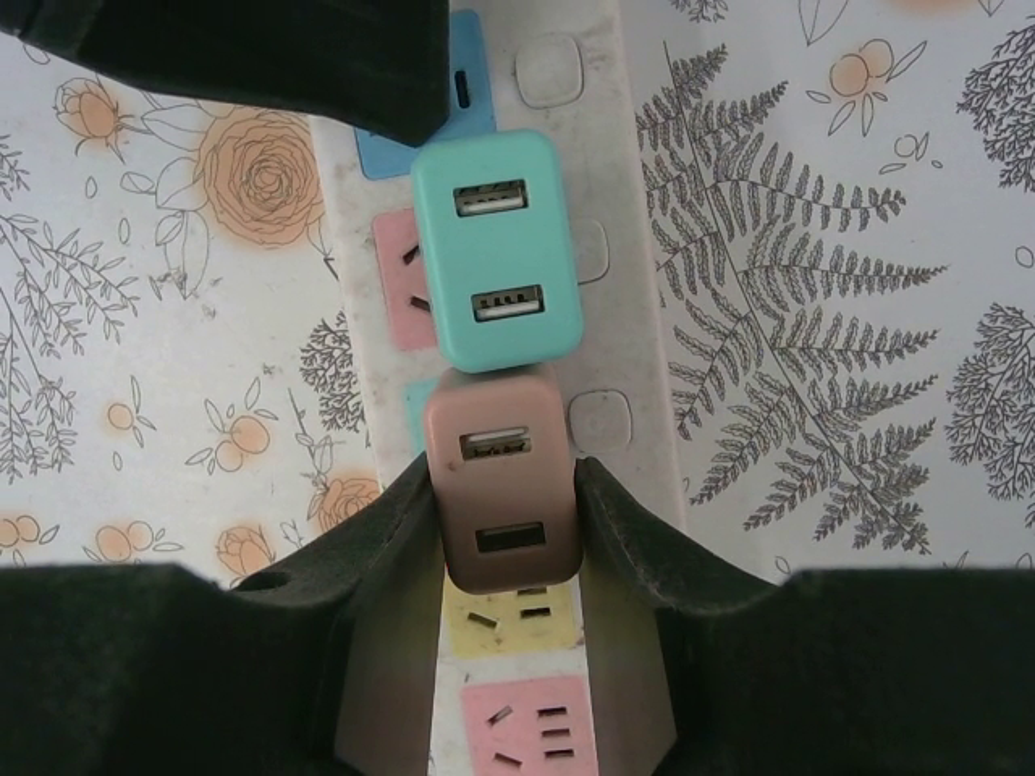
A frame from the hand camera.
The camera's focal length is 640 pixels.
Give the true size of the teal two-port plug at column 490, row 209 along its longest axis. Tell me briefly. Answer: Around 3.9 cm, longest side.
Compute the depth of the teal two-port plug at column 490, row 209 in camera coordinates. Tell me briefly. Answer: Around 10.7 cm.
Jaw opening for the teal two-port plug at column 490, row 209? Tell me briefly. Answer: 2.5 cm
